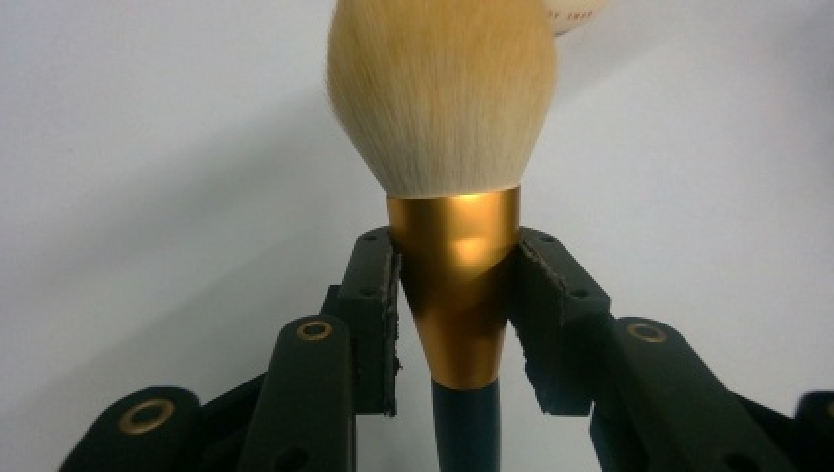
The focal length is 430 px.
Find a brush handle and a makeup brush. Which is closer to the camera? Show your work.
Brush handle: at (467, 408), depth ≈ 9.1 cm
Makeup brush: at (441, 63), depth ≈ 6.9 cm
Comparison: 6.9 < 9.1
Closer: makeup brush
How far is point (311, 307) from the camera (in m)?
0.17
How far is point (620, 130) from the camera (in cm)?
23.2
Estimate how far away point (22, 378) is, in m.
0.14
